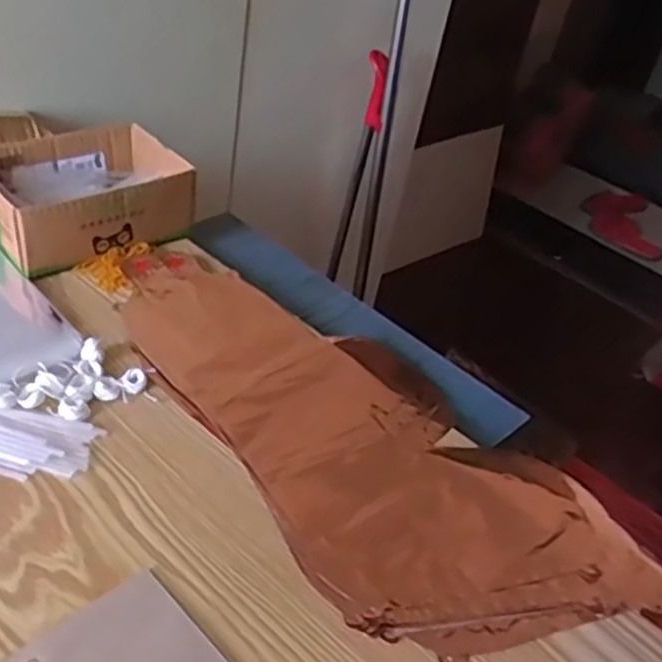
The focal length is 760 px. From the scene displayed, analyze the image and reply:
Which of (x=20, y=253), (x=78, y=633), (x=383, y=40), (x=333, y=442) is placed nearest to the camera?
(x=78, y=633)

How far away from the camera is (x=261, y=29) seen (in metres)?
1.179

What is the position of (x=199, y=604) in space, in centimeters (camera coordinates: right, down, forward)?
(-8.1, 16.8, 45.1)

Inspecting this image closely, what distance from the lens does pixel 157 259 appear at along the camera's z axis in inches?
27.92

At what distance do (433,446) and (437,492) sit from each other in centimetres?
5.5

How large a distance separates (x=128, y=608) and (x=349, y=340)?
31.2cm

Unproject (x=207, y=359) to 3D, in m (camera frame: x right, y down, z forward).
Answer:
(-0.105, 0.025, 0.631)

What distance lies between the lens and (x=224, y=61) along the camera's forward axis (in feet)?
3.638

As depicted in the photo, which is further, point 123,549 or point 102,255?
point 102,255

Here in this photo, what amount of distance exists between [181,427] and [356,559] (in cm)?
16.7

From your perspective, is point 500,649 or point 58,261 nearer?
point 500,649

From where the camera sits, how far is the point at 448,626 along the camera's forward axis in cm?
47.0

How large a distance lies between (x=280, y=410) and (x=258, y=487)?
69 mm

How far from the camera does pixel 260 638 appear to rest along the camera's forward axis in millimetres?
443

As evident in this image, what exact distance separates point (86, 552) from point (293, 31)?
93.3 centimetres

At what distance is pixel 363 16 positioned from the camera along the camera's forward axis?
121.0 cm

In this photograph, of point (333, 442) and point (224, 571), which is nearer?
point (224, 571)

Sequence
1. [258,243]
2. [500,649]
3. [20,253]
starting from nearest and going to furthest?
[500,649]
[20,253]
[258,243]

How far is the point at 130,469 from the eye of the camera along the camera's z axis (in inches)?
20.73

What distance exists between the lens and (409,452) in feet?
1.891

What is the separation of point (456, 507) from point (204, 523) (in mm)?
180

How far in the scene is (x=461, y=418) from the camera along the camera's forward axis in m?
0.648

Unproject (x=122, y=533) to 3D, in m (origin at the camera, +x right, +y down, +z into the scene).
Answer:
(-0.137, 0.133, 0.482)
